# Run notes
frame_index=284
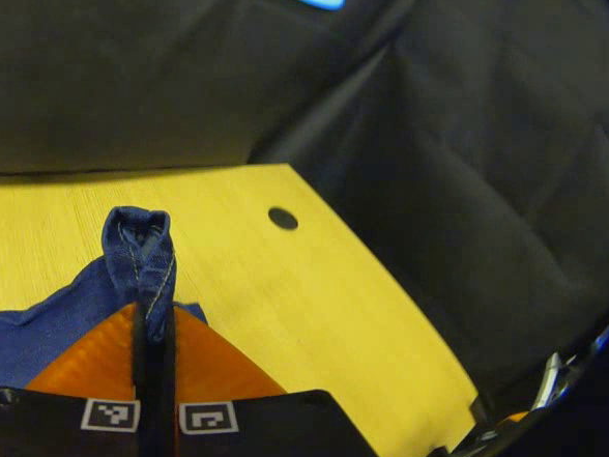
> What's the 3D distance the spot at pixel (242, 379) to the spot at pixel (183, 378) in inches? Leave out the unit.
0.7
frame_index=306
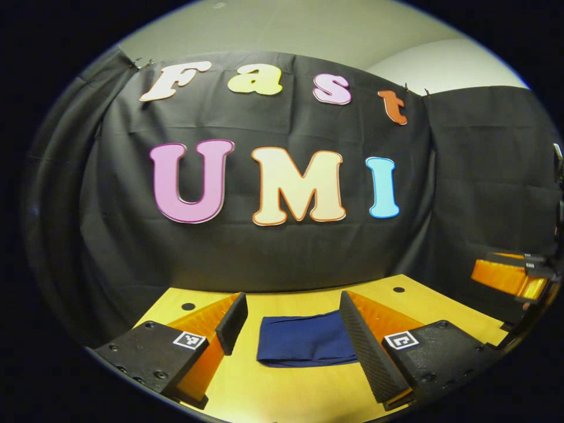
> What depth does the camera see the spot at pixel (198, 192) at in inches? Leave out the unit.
18.3
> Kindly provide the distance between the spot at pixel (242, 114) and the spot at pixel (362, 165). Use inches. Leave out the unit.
15.6
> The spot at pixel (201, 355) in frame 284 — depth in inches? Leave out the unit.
3.8
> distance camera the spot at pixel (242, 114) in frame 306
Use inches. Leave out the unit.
17.2
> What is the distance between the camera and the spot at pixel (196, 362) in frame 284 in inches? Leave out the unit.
3.6
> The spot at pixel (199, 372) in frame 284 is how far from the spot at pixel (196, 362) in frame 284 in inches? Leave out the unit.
0.2
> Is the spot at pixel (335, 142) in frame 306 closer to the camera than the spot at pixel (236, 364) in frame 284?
No
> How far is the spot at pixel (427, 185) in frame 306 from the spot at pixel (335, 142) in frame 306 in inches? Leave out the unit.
18.1
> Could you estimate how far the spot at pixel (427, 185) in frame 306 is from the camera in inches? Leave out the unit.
23.5
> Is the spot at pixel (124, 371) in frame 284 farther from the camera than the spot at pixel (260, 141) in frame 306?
No
